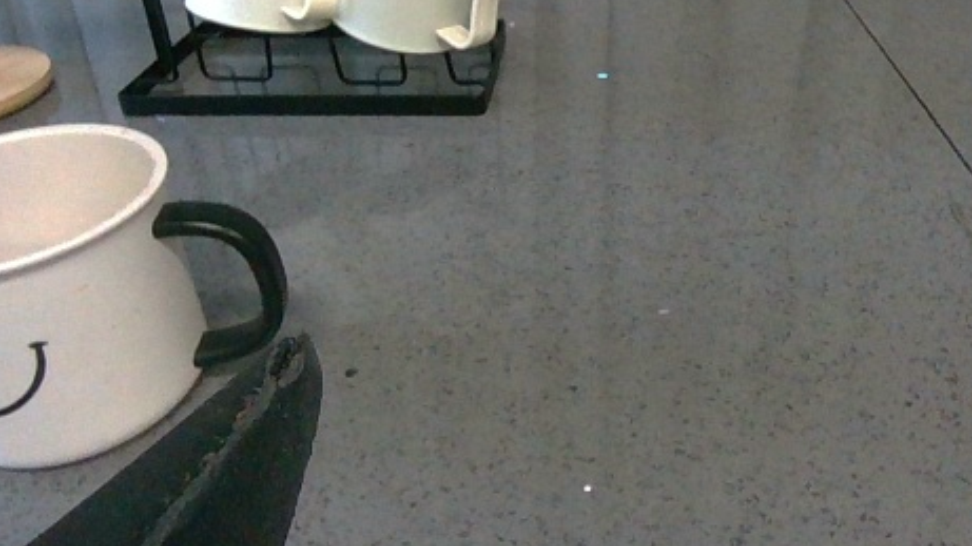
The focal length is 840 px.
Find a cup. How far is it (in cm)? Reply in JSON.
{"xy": [47, 317], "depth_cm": 24.4}
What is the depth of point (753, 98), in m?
0.516
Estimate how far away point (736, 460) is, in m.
0.278
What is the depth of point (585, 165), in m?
0.446
